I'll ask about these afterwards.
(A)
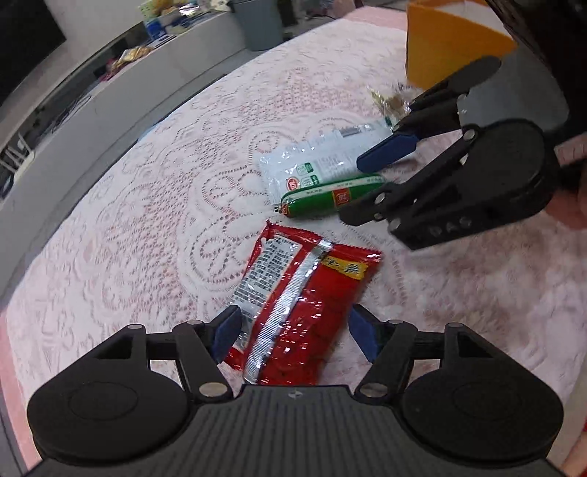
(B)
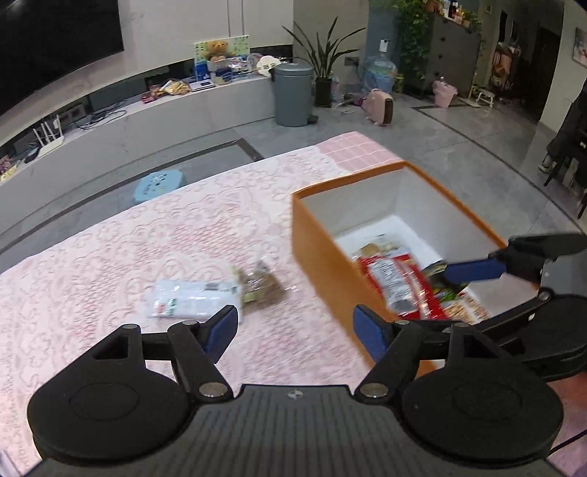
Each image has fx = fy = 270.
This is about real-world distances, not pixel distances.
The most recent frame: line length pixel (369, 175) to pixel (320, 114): 1.616 metres
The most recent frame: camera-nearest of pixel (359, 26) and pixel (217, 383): pixel (217, 383)
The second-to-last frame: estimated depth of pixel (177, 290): 0.218 metres
